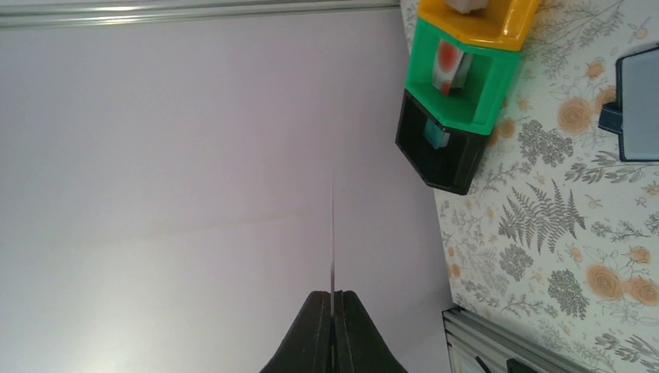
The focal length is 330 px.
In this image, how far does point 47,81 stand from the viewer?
615 mm

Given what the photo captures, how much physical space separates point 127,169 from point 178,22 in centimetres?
31.2

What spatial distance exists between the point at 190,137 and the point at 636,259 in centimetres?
70.1

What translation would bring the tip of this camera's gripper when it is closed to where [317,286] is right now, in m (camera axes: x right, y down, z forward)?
(-0.031, 0.174, 0.623)

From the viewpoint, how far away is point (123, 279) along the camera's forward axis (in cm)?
62.6

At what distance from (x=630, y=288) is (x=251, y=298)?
0.590m

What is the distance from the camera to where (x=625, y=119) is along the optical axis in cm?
31.8

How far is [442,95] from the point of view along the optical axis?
56.2 centimetres

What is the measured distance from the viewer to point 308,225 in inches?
27.76

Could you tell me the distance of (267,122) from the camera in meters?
0.698

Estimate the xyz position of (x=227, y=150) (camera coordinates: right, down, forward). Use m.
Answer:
(-0.211, -0.080, 0.678)

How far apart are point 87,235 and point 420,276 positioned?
2.229 ft

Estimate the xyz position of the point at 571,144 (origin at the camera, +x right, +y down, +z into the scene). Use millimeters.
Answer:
(286, -54, 392)

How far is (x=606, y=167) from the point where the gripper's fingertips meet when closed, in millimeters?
401

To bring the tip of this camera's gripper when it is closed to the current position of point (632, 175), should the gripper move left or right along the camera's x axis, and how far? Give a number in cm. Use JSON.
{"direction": "right", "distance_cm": 30.4}

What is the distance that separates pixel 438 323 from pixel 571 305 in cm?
37.0

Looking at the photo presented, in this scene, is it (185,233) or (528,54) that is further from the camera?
(185,233)

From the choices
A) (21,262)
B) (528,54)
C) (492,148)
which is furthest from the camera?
(21,262)

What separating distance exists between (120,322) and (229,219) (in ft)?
0.902

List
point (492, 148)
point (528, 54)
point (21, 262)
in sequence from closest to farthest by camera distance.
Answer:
1. point (528, 54)
2. point (492, 148)
3. point (21, 262)

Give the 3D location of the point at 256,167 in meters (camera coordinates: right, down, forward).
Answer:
(-0.154, -0.045, 0.689)

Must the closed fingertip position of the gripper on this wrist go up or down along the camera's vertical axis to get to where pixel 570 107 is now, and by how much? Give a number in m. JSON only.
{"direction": "up", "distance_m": 0.130}

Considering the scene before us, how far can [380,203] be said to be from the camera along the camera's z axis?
2.433ft

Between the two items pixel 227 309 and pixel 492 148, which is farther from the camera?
pixel 227 309

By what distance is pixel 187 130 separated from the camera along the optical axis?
663 mm

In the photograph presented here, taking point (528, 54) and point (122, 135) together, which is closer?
point (528, 54)

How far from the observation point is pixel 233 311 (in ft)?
2.183
